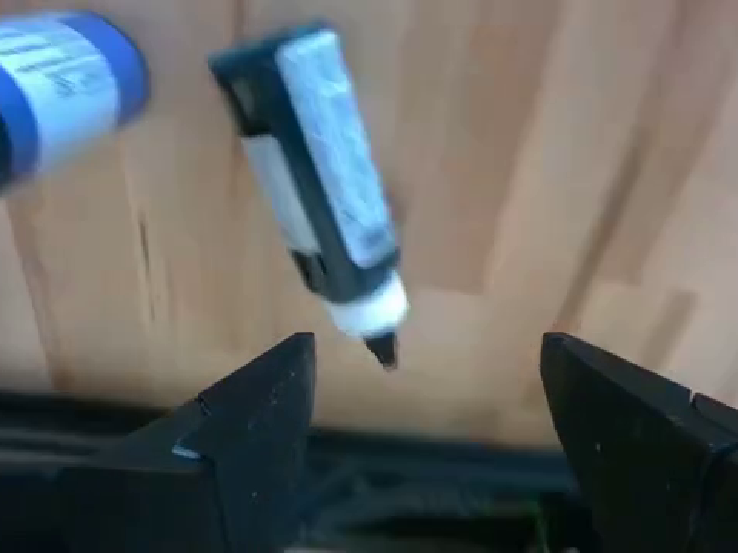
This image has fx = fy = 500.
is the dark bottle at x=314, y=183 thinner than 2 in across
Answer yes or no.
Yes
